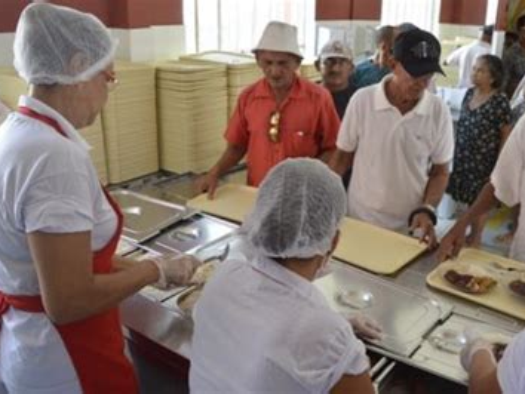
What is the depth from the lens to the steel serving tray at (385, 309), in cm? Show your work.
Edges: (314, 283), (430, 330)
Real size parallel to the image plane ≈ 30.6 cm
Size in pixels = √((430 − 314)² + (330 − 283)²) = 125 px
Focal length ≈ 580 px
Depth = focal length × real size ÷ size in pixels = 580 × 30.6 ÷ 125 = 142.0 cm
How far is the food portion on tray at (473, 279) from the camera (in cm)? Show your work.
Edges: (446, 271), (494, 287)
Real size parallel to the image plane ≈ 13.4 cm
Size in pixels = √((494 − 446)² + (287 − 271)²) = 51 px
Depth = focal length × real size ÷ size in pixels = 580 × 13.4 ÷ 51 = 152.4 cm
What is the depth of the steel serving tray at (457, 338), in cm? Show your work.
Edges: (407, 362), (514, 329)
Real size parallel to the image plane ≈ 24.0 cm
Size in pixels = √((514 − 407)² + (362 − 329)²) = 112 px
Depth = focal length × real size ÷ size in pixels = 580 × 24.0 ÷ 112 = 124.3 cm
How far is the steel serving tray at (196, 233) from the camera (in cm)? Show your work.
Edges: (146, 243), (235, 226)
Real size parallel to the image plane ≈ 28.3 cm
Size in pixels = √((235 − 146)² + (243 − 226)²) = 91 px
Depth = focal length × real size ÷ size in pixels = 580 × 28.3 ÷ 91 = 180.4 cm
